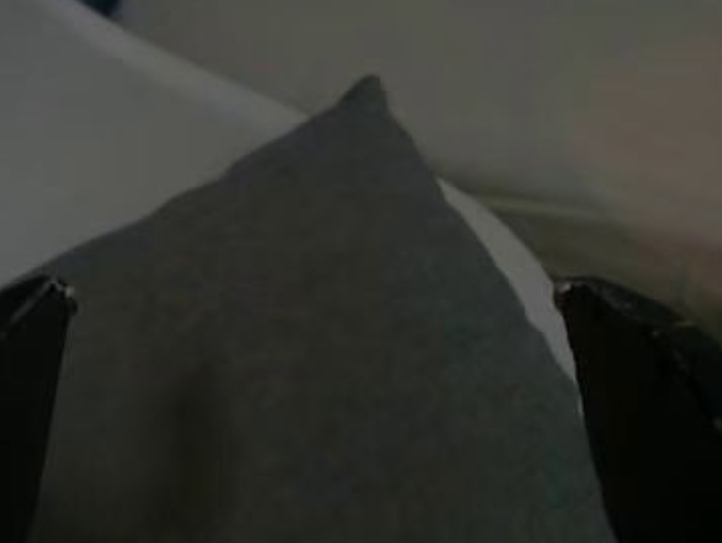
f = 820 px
Operator: What depth does the camera see the pillow at (292, 441) at? [cm] A rough figure will do.
Robot: About 26 centimetres
Operator: quick check: the surface at (455, 377) or the surface at (686, 403) closer to cam?
Robot: The surface at (686, 403)
Operator: Find the distance between the surface at (163, 115) and the camera. [cm] A rough figure will do.
Robot: About 39 centimetres
Operator: How far is the surface at (39, 7) from me, looking through this camera? [cm] A rough figure will do.
Robot: About 38 centimetres
Operator: Could you estimate how far the surface at (171, 198) is from the camera? [cm] A rough figure will do.
Robot: About 35 centimetres
